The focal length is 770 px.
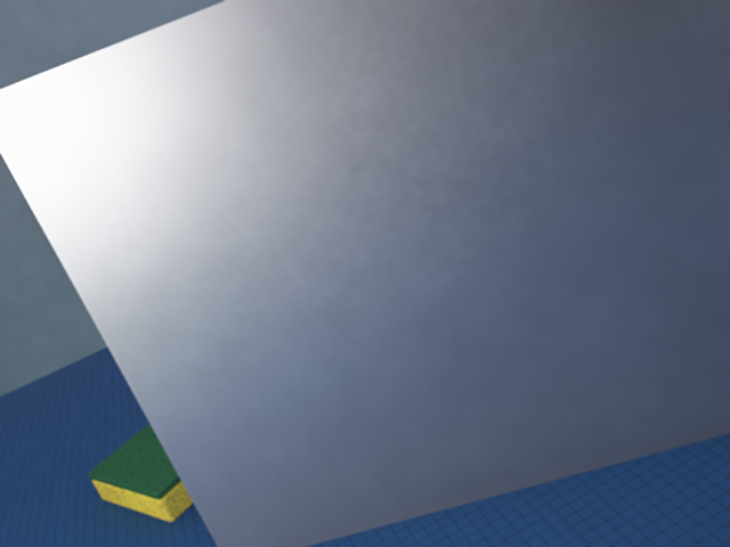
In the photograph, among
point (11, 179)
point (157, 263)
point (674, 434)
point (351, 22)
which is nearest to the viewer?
point (351, 22)

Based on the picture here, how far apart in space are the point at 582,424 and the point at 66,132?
0.33 metres

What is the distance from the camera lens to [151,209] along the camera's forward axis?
41.7cm

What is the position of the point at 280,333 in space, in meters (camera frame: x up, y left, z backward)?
(-0.034, 0.049, -0.443)

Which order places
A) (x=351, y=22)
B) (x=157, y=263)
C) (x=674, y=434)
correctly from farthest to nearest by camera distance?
(x=674, y=434)
(x=157, y=263)
(x=351, y=22)

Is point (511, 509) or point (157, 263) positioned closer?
point (157, 263)

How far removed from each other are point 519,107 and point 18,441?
0.68 meters

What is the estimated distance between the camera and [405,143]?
0.40 metres

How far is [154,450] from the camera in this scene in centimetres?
63.2

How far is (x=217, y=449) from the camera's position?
47.5 centimetres

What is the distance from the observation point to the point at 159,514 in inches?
23.06

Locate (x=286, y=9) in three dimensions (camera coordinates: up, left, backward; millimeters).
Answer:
(128, 38, -375)

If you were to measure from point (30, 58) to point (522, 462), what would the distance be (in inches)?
90.08

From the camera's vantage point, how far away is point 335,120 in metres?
0.40

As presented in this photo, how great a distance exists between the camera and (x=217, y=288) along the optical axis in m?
0.43

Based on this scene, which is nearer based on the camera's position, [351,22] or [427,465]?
[351,22]

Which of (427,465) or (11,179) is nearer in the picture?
(427,465)

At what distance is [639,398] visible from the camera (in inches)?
17.76

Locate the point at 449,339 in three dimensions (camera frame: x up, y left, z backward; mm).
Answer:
(-37, -48, -441)

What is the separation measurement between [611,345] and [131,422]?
0.51 meters

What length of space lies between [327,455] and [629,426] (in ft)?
0.59

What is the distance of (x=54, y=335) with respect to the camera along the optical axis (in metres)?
2.51

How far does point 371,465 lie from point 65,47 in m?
2.25
